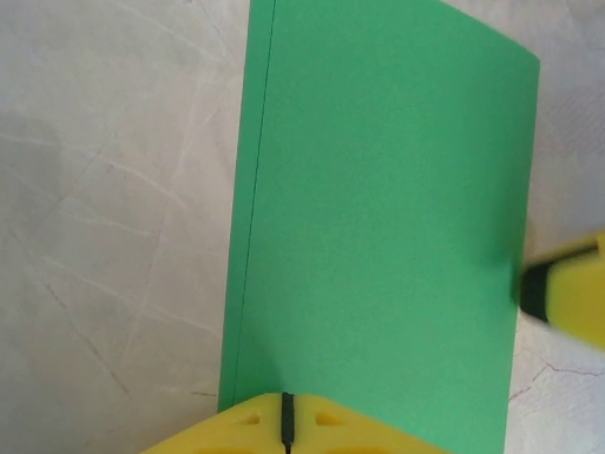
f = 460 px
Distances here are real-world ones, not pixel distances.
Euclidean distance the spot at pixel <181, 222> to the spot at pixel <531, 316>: 102 mm
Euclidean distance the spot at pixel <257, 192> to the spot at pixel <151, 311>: 29 mm
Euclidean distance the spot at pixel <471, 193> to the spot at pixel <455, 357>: 46 mm
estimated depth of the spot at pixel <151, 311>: 76 mm
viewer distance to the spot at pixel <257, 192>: 88 mm
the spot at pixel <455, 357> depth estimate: 129 mm
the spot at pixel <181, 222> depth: 79 mm
